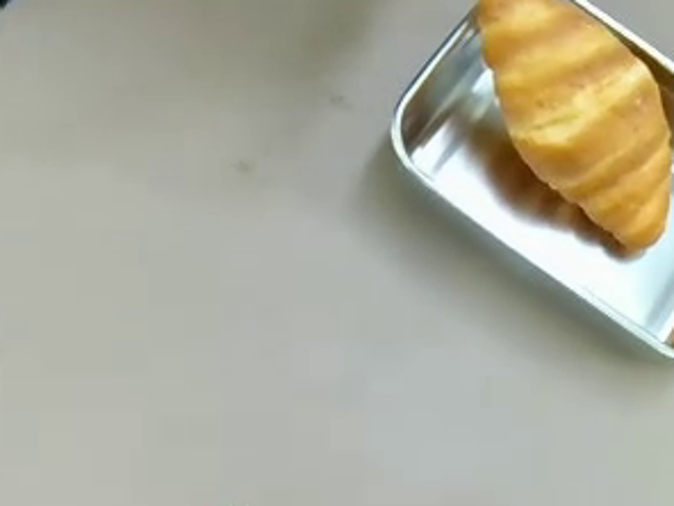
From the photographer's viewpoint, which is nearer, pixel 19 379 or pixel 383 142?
pixel 19 379

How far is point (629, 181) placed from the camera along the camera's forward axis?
1.190ft

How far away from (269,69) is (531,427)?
0.221 m

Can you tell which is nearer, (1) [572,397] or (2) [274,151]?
(1) [572,397]

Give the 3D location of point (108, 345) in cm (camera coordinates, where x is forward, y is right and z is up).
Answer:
(37.9, -10.8, -4.2)

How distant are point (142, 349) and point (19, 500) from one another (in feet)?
0.306

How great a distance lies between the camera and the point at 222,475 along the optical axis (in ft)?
1.202

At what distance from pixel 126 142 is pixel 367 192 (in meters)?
0.124

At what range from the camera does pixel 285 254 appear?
39.4 cm

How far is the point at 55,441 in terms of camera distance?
36.7 centimetres

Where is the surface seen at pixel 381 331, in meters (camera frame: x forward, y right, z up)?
(0.387, 0.020, -0.037)

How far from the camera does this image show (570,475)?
1.221 feet

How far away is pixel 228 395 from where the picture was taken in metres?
0.376

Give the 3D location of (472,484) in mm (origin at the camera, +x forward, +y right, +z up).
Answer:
(369, 61, -107)

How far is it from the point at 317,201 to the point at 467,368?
10.8cm

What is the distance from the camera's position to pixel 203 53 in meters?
0.421

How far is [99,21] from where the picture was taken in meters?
0.423

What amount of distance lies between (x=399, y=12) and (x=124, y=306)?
0.685 ft

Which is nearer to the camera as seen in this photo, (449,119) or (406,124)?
(406,124)

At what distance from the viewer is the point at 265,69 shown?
42.0 cm

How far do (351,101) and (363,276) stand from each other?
91mm
